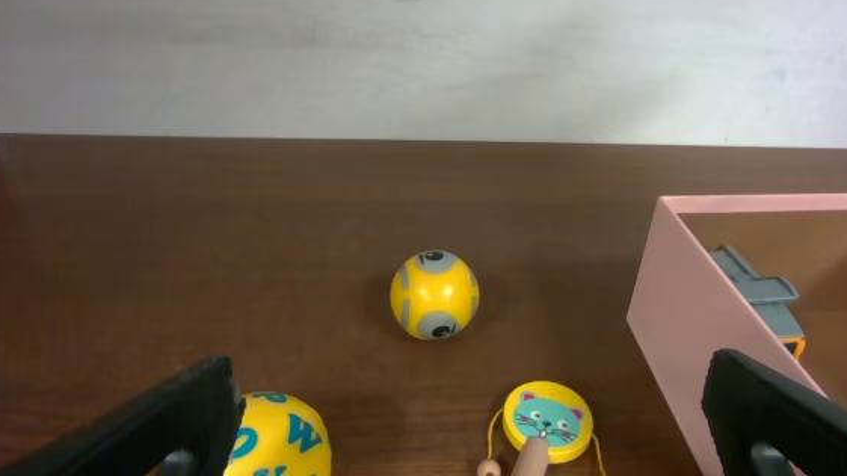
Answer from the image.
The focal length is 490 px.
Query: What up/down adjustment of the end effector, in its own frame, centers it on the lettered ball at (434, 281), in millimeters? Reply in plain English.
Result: For the arm to point straight at the lettered ball at (434, 281), its up/down shift in the end effector's frame is 105 mm down.
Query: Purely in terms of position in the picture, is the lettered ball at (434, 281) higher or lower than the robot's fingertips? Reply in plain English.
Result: In the picture, the lettered ball at (434, 281) appears higher than the robot's fingertips.
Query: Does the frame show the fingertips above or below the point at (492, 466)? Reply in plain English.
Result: In the frame, the fingertips are above the point at (492, 466).
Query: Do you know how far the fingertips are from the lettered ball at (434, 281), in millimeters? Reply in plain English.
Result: Measured at the fingertips, my distance to the lettered ball at (434, 281) is 212 mm.
